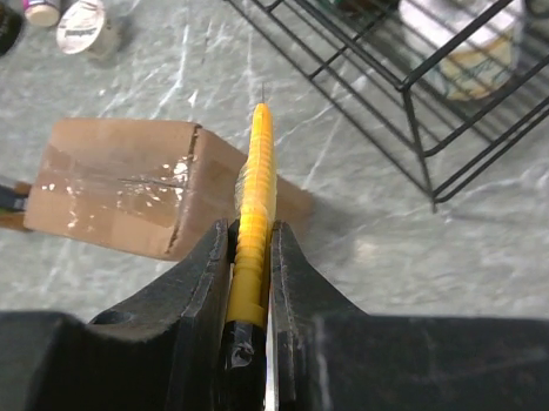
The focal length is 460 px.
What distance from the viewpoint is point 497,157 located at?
1.494 ft

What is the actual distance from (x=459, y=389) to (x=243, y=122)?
1.870 ft

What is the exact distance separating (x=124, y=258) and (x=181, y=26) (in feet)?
1.139

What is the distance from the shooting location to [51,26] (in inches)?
31.33

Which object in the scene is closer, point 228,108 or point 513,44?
point 513,44

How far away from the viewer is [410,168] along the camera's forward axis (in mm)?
489

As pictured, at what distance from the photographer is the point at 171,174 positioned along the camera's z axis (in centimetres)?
33.5

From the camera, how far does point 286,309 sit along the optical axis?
81 mm

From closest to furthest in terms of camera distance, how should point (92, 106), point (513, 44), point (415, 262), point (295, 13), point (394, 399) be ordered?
point (394, 399)
point (513, 44)
point (415, 262)
point (295, 13)
point (92, 106)

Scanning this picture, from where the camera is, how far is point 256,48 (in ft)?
1.983

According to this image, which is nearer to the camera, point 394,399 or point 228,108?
point 394,399

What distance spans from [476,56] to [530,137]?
0.377 feet

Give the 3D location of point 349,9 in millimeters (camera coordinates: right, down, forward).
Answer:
(86, -225, 517)

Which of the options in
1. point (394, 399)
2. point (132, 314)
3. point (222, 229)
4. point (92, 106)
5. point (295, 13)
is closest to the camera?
point (394, 399)

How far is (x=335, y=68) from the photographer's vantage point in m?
0.552

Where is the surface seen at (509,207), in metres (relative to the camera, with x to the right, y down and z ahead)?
(0.224, 0.001, 0.444)

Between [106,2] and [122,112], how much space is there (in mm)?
224

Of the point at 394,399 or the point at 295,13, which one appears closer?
the point at 394,399

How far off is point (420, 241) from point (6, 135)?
0.704 metres

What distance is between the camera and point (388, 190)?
0.494m

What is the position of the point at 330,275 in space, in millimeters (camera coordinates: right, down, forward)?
(60, 74, 500)

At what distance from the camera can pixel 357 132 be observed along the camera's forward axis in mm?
522

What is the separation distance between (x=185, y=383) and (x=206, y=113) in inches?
22.58
